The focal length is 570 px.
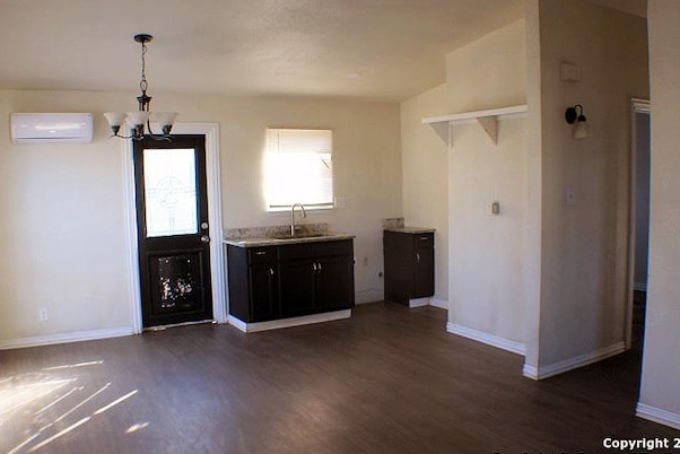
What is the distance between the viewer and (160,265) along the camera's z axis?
5.74 meters

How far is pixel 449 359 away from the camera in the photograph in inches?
177

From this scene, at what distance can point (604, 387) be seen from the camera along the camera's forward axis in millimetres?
3760

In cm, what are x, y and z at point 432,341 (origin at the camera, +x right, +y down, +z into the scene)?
(81, 101, 501)

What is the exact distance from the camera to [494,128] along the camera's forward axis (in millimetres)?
4634

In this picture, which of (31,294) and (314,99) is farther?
(314,99)

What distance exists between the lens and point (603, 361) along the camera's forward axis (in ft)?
14.1

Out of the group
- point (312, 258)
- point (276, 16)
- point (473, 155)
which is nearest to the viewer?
point (276, 16)

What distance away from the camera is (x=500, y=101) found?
4602 millimetres

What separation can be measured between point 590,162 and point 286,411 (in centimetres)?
276

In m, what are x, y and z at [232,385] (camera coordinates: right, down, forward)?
(-0.78, 1.14, 4.10)

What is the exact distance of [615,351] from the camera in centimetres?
447

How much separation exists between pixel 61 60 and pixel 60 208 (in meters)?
1.52

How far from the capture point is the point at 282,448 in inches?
121

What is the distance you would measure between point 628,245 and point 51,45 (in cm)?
455

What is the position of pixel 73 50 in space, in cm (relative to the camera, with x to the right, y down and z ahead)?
(-191, -127, 411)

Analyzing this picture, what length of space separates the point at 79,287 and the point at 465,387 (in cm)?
370

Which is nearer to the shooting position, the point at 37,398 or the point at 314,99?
the point at 37,398

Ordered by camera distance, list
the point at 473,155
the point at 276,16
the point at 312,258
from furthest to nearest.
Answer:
the point at 312,258, the point at 473,155, the point at 276,16

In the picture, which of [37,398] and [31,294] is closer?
[37,398]

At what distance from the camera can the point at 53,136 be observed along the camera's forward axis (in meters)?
5.13

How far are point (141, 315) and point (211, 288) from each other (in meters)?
0.73

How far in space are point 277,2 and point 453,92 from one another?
2.17 metres
